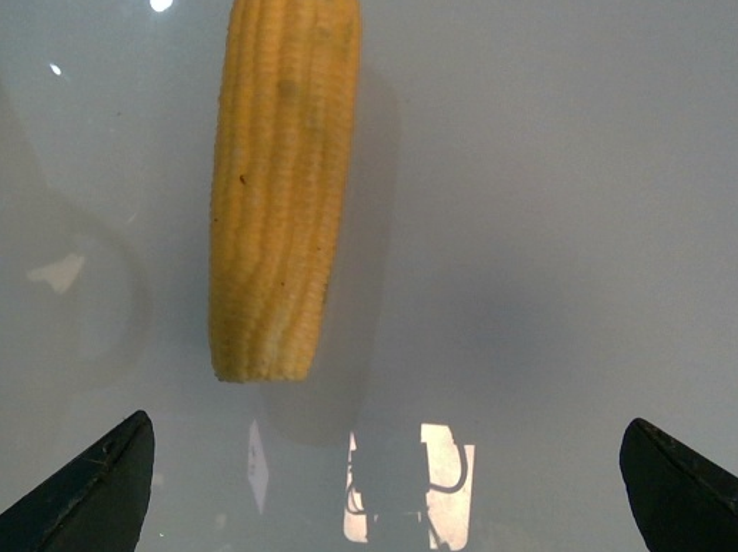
Question: distance camera the spot at pixel (149, 382)
Use m. Leave out the unit.
Answer: 0.237

Question: From this vantage point, how far off is the spot at pixel (231, 62) (m)? Leave out the unit.
Answer: 0.203

Question: how far away is the spot at pixel (266, 377) from the camera in this shot
Use m. Leave out the unit.
Answer: 0.195

Question: Distance of the spot at pixel (408, 348) from camera < 0.6 m? Write 1 for yes and 0 for no.
Answer: 1

